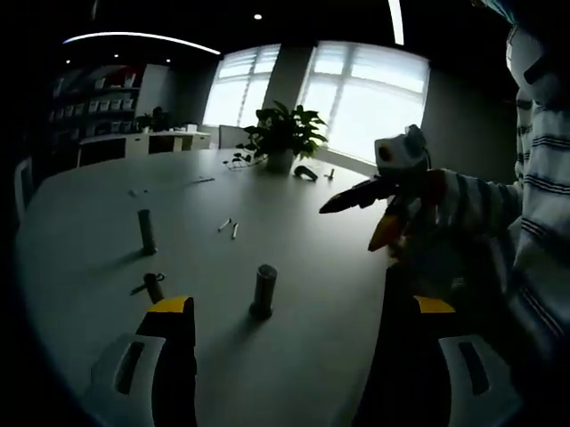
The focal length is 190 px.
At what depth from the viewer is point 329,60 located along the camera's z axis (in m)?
2.05

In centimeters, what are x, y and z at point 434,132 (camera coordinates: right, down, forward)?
(169.7, -106.7, 173.8)

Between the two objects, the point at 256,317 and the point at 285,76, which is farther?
the point at 285,76

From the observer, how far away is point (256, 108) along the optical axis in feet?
9.57

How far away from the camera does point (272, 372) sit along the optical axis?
0.13 meters

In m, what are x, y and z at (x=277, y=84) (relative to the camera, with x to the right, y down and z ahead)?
(-0.338, -2.151, 2.491)

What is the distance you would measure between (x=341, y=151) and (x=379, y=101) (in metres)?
0.90

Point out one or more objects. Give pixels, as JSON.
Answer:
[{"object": "striped sleeve", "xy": [543, 169]}]

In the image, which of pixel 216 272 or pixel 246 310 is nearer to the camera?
pixel 246 310

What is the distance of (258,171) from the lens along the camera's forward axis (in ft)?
2.75

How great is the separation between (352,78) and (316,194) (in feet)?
7.77

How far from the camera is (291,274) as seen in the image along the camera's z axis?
275mm

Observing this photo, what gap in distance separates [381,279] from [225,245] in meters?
0.28

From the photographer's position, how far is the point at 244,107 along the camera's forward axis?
302.2cm

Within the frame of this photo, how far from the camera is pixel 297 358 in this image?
0.505ft

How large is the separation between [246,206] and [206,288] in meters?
0.27

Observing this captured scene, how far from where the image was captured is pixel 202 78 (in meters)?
3.31

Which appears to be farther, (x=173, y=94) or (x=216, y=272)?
(x=173, y=94)
